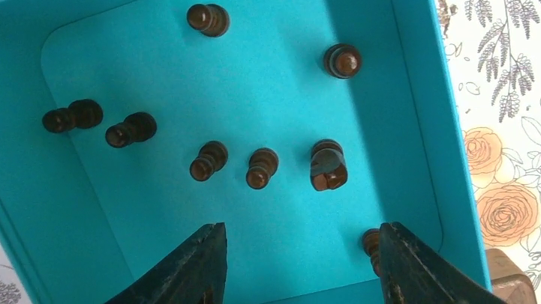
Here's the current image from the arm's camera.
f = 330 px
- Which is closer, the teal tray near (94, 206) or the pawn near (264, 159), to the gripper fingertips?
= pawn
